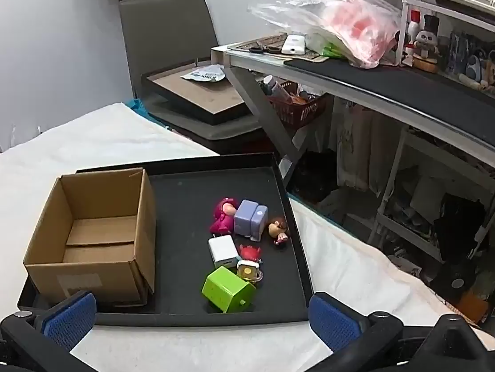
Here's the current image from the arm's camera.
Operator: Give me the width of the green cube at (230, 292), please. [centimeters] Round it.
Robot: 6 cm.
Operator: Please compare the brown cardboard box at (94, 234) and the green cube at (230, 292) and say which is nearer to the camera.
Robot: The green cube.
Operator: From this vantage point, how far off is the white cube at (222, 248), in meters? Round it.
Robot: 0.49 m.
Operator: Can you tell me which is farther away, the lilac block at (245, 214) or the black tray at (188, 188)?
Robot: The black tray.
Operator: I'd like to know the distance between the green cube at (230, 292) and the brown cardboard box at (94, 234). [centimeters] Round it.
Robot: 27 cm.
